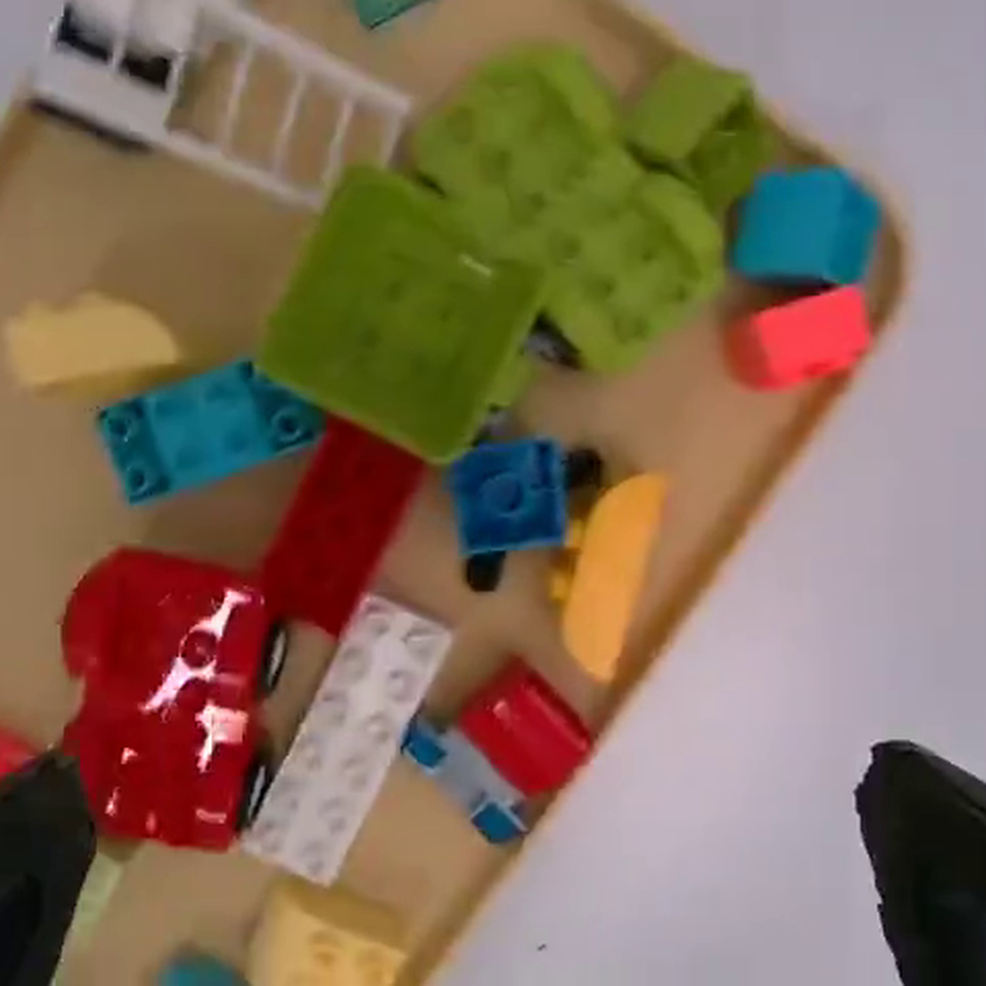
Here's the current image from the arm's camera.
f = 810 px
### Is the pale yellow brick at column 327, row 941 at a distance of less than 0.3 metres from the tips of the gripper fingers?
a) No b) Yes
b

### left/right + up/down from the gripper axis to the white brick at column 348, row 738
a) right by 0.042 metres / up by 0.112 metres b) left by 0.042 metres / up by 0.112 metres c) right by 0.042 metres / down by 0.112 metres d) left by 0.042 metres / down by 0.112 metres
d

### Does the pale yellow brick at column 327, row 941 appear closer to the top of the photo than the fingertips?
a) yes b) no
b

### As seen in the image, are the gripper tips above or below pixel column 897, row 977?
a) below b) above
b

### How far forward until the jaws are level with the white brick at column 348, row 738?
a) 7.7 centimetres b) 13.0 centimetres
b

